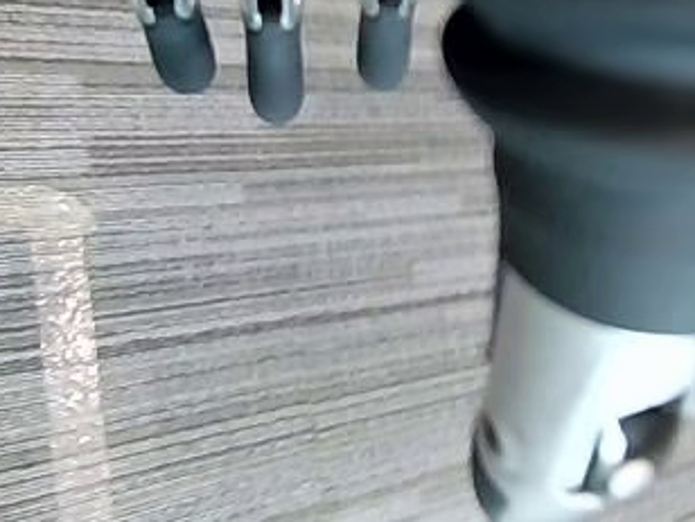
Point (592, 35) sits 6.1 cm from the camera.
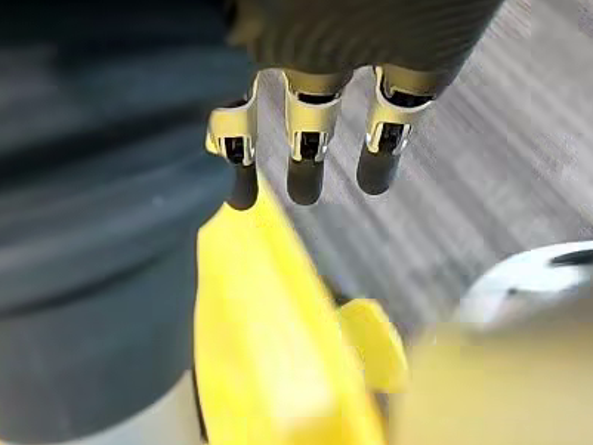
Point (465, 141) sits 62.8 cm from the camera.
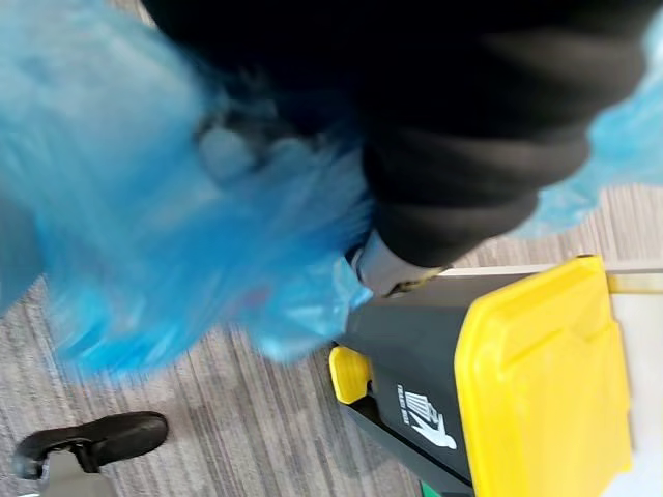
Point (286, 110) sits 7.2 cm from the camera.
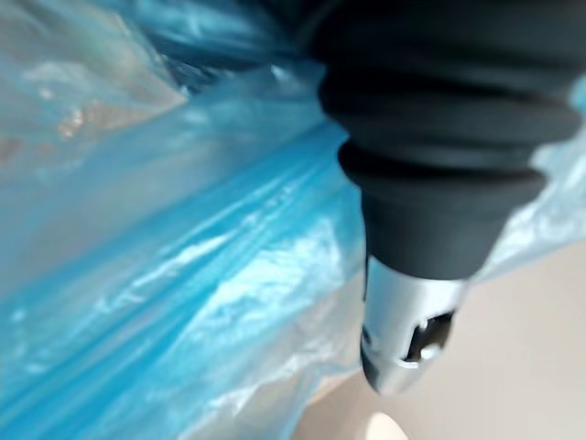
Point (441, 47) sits 8.7 cm from the camera.
